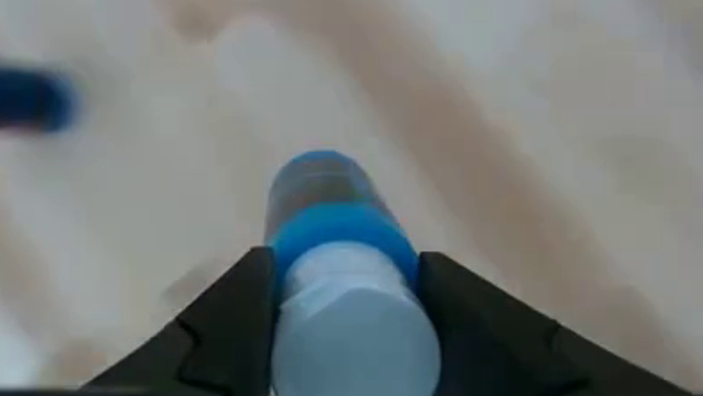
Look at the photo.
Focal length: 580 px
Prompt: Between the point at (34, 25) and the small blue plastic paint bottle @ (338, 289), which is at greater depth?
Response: The point at (34, 25) sits farther back.

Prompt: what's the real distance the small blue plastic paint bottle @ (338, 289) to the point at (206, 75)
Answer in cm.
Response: About 20.3 centimetres.

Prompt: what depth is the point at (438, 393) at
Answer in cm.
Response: I'd estimate 9.2 centimetres.

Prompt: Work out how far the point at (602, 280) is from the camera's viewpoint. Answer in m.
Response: Somewhere near 0.247 metres.

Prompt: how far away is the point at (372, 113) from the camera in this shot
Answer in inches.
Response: 10.0 inches or so.

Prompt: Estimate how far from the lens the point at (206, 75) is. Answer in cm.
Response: Around 26.6 centimetres.

